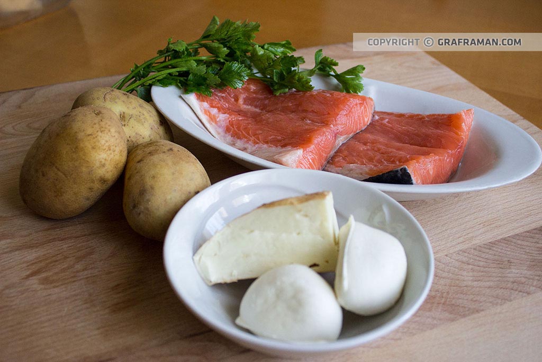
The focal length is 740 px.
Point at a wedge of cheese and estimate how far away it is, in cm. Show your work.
Position in the image: (272, 240)
Edge pixels: (196, 264), (336, 220)
Size in pixels = √((336 - 196)² + (264 - 220)²) = 147 px
Physical size ≈ 8.8 cm
Distance from the camera = focal length × physical size / size in pixels = 740 × 8.8 / 147 = 44.3 cm
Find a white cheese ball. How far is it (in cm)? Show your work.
Position in the image: (291, 307)
Edge pixels: (242, 300), (341, 313)
Size in pixels = √((341 - 242)² + (313 - 300)²) = 100 px
Physical size ≈ 5.5 cm
Distance from the camera = focal length × physical size / size in pixels = 740 × 5.5 / 100 = 40.7 cm
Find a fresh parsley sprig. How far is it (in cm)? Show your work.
Position in the image: (232, 64)
Edge pixels: (115, 84), (364, 68)
Size in pixels = √((364 - 115)² + (84 - 68)²) = 250 px
Physical size ≈ 21.5 cm
Distance from the camera = focal length × physical size / size in pixels = 740 × 21.5 / 250 = 63.6 cm
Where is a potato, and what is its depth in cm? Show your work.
Position in the image: (73, 162)
Edge pixels: (32, 209), (115, 114)
Size in pixels = √((115 - 32)² + (209 - 114)²) = 126 px
Physical size ≈ 8.4 cm
Distance from the camera = focal length × physical size / size in pixels = 740 × 8.4 / 126 = 49.3 cm
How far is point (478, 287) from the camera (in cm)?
48.1
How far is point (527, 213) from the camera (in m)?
0.551
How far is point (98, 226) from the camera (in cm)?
51.6
